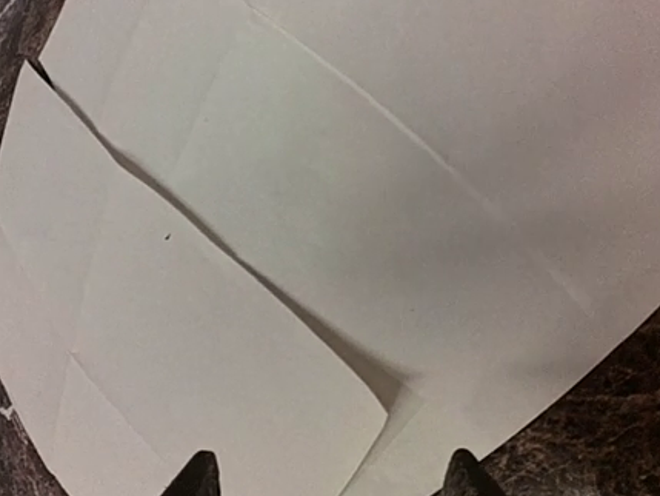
Tell me the distance between the camera and point (x=151, y=99). (in centimetres)
~17.7 centimeters
How far is point (x=580, y=42) from me, looking through this camera, in centimetres?
~10.0 centimeters
Estimate depth: point (x=30, y=313). (in centimetres)
~24.7 centimeters
